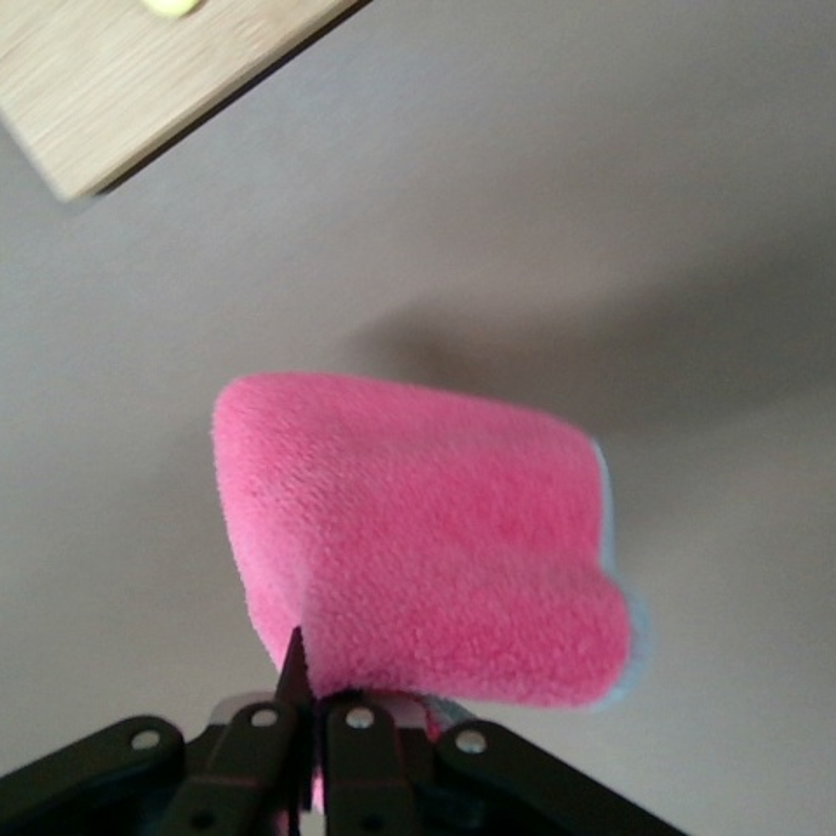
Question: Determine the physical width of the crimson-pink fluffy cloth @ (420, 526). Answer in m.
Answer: 0.090 m

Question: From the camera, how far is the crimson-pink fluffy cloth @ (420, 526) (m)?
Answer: 0.146 m

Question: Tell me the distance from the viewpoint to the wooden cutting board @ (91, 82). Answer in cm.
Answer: 25.8 cm

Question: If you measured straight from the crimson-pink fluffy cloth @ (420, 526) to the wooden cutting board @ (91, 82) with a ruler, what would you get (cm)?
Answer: 22.5 cm

